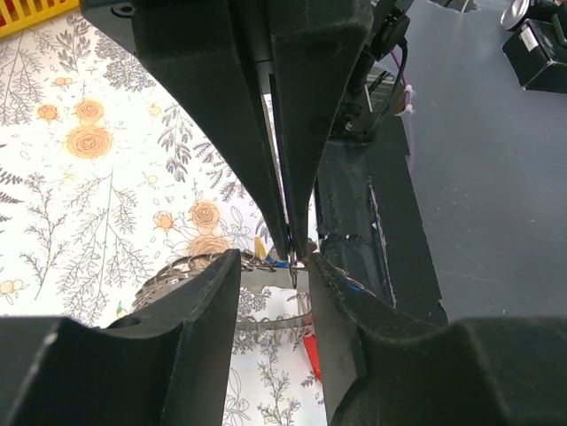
Estimate the camera's range to the surface at x=536, y=124. Reply in plain English.
The distance from the camera to the surface at x=536, y=124 is 51.6 cm.
Is the surface at x=275, y=314 farther from the camera than the surface at x=111, y=63, or is it the other way around? Reply in plain English.
Between the surface at x=111, y=63 and the surface at x=275, y=314, the one that lies farther from the camera is the surface at x=111, y=63.
How far is the surface at x=384, y=329 away from the surface at x=159, y=30? Reply in plain English.
Taking depth into account, the surface at x=384, y=329 and the surface at x=159, y=30 are 7.6 cm apart.
What's the front-to-back distance from the surface at x=290, y=143 to the surface at x=371, y=248, relative to the camera? Reply in plain English.
Along the depth axis, the surface at x=371, y=248 lies beyond the surface at x=290, y=143 by 25.0 cm.
how far apart the surface at x=371, y=248 and the surface at x=536, y=124
Reply in plain English.
The straight-line distance between the surface at x=371, y=248 and the surface at x=536, y=124 is 37.1 cm.
what's the real distance the surface at x=275, y=314 to the surface at x=111, y=63
Reply in plain English.
Straight-line distance, the surface at x=275, y=314 to the surface at x=111, y=63: 33.9 cm.
From this vantage point, how far off is the surface at x=159, y=30? Reply in plain English.
The surface at x=159, y=30 lies at roughly 7.2 cm from the camera.
